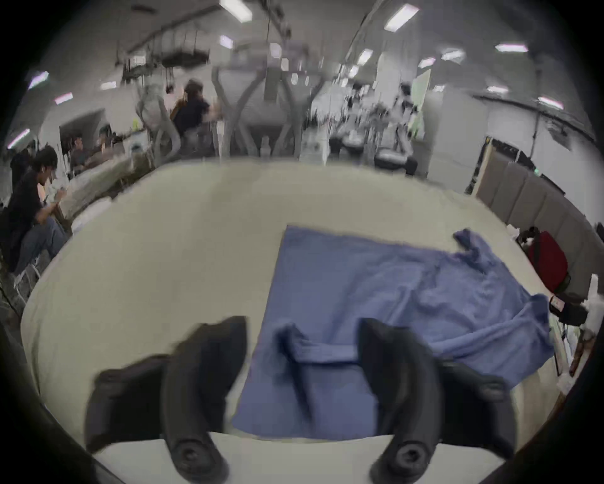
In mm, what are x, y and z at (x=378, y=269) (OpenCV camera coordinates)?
(134, 47, 294)

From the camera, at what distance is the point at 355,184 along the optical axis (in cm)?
61.6

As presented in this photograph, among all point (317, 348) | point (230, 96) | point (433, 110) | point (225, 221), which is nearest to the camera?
point (317, 348)

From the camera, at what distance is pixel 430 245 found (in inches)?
14.19

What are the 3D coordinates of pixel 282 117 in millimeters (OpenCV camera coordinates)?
(-98, -612, 732)

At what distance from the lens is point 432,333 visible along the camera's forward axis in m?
0.194

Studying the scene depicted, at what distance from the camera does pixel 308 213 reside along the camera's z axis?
0.423 m

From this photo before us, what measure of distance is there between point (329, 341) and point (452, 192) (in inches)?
42.81

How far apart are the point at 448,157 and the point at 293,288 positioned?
3370 mm

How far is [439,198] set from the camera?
0.639 metres

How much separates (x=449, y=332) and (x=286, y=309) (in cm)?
25.5

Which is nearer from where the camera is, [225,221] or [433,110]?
[225,221]

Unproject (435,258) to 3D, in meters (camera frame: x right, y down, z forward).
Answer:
(0.294, 0.034, 0.323)

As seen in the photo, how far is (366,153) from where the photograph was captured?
3.175 metres

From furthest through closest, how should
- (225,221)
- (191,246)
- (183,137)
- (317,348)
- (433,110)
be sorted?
(433,110), (183,137), (225,221), (191,246), (317,348)

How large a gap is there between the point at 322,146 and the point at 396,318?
4.356m

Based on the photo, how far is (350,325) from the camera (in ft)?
0.695

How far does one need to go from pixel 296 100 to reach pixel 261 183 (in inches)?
19.08

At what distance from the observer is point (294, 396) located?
141 mm

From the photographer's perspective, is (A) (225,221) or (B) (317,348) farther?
(A) (225,221)

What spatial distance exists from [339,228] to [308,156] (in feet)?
9.869

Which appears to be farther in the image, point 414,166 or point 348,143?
point 348,143

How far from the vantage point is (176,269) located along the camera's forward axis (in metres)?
0.258
